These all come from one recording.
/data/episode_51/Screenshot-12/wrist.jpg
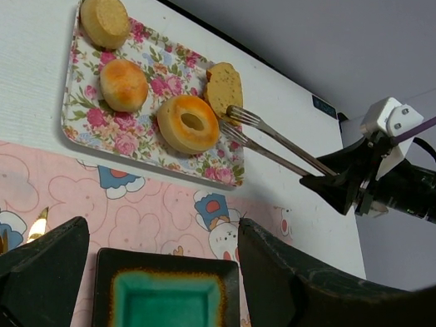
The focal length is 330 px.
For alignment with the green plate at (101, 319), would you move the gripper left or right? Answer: left
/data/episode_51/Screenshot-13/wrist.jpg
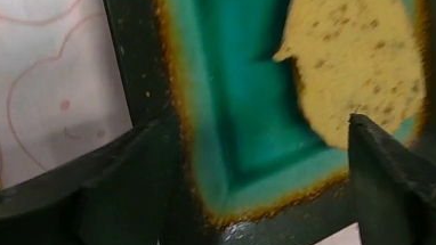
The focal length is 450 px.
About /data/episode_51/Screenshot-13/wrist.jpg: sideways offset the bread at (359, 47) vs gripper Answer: I'd say 47 millimeters right.
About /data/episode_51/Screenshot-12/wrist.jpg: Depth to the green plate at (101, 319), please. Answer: Around 328 millimeters.
